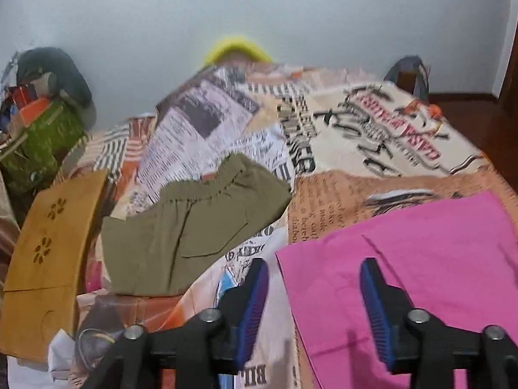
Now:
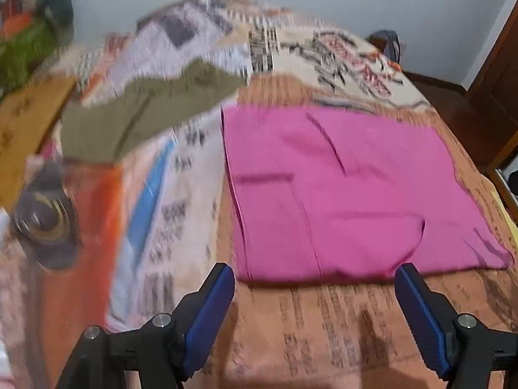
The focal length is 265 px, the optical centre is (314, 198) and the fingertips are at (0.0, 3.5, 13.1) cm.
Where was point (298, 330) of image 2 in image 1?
out of view
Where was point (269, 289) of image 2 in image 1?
out of view
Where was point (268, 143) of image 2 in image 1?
[334, 292]
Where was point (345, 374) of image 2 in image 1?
out of view
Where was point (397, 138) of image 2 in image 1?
[459, 229]
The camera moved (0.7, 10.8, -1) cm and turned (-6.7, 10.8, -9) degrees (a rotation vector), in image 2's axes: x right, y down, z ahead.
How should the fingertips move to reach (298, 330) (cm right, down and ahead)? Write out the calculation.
In image 1: out of view, so can't triangulate
Depth by eye ≈ 14.4 cm
Right of the camera ≈ -1.0 cm
Down from the camera ≈ 7.9 cm
From the fingertips = (right, down, depth) − fingertips = (-1.0, 7.9, 14.4) − (0.0, 3.5, 13.1) = (-1.0, 4.4, 1.3) cm
If I closed now, would that point be between the fingertips? no
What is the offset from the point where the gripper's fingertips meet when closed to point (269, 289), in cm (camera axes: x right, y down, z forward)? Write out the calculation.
In image 1: out of view, so can't triangulate
Depth by eye ≈ 16.2 cm
Right of the camera ≈ -2.9 cm
Down from the camera ≈ 5.8 cm
From the fingertips = (right, down, depth) − fingertips = (-2.9, 5.8, 16.2) − (0.0, 3.5, 13.1) = (-2.9, 2.3, 3.1) cm
If I closed now, would that point be between the fingertips? no
